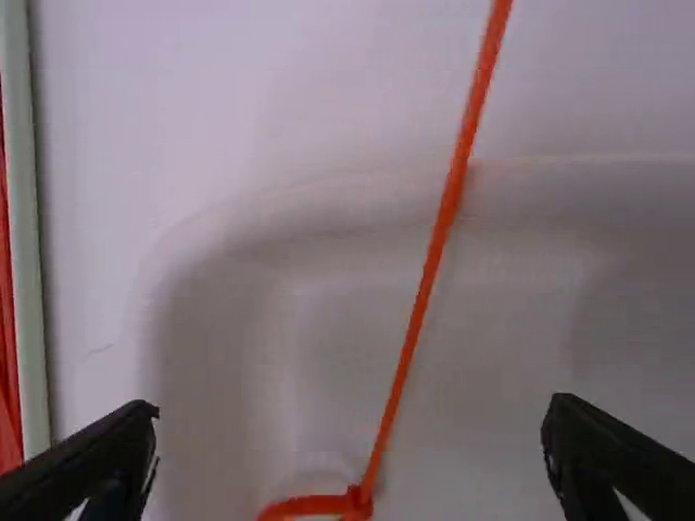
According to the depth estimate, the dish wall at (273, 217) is 0.10 m from the camera.
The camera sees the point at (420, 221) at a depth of 0.11 m.
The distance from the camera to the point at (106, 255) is 0.18 m.
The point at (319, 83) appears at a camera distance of 0.13 m.
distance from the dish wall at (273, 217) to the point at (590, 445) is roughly 0.08 m
